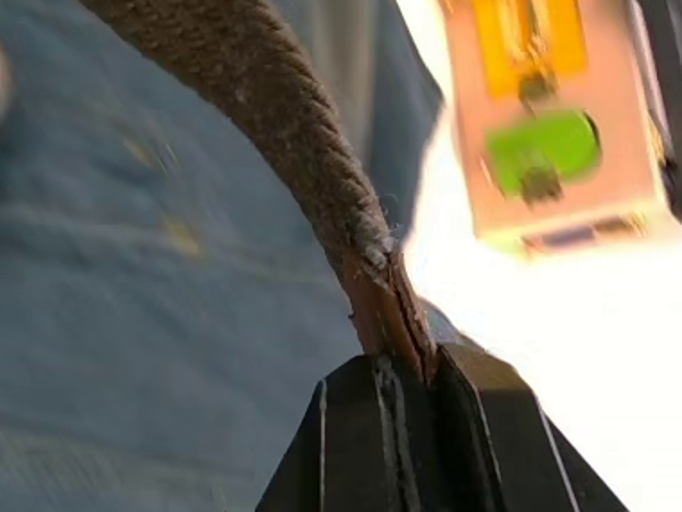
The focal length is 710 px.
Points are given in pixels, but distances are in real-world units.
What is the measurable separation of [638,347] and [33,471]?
0.534m

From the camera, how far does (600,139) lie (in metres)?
0.514

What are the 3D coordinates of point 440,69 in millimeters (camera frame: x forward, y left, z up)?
(558, -78, 144)

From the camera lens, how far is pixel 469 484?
0.066 m

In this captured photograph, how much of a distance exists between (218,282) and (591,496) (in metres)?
0.194

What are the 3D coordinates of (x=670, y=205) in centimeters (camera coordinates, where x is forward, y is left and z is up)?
(51.7, -24.4, 3.7)

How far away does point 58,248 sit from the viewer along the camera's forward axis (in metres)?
0.195

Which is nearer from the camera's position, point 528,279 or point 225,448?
point 225,448

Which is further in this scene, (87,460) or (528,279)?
(528,279)

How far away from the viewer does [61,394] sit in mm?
185

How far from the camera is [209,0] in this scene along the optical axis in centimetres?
9.9

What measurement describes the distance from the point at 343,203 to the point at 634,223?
19.93 inches

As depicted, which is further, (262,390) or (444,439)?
(262,390)

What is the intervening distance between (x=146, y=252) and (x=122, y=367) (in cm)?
3.7

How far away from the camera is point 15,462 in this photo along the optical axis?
170 mm

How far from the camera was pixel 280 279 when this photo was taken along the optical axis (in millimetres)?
274

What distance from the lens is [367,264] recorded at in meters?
0.087
